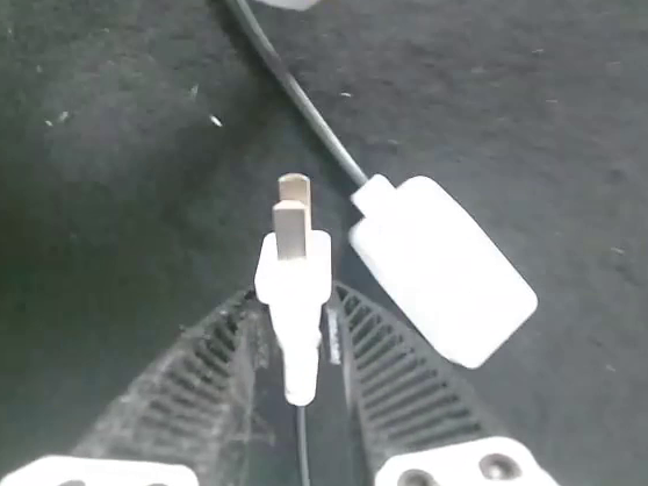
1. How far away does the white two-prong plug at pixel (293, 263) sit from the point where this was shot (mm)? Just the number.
112
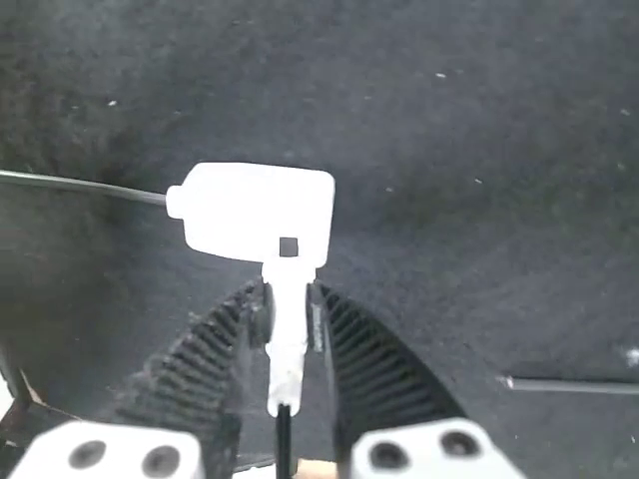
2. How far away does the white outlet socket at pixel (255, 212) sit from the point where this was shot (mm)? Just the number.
146
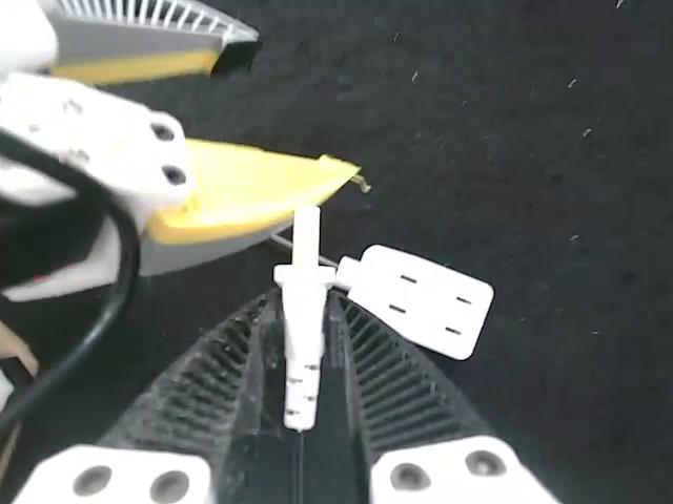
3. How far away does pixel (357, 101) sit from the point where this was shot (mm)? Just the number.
199
